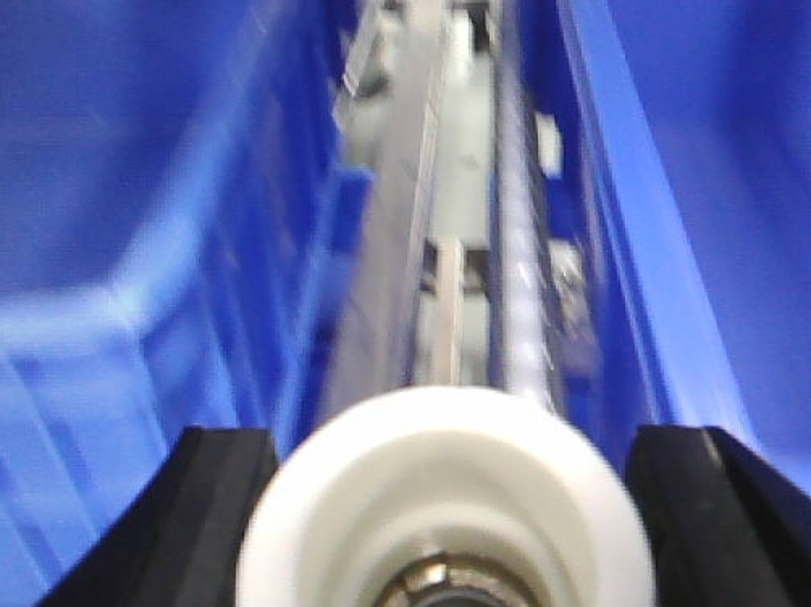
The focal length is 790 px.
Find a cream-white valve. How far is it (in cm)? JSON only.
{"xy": [448, 535], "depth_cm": 10.3}
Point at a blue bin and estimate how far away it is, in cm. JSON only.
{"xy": [747, 70], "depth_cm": 56.7}
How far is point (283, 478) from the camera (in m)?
0.092
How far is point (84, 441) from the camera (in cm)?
24.9
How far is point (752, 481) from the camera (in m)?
0.090
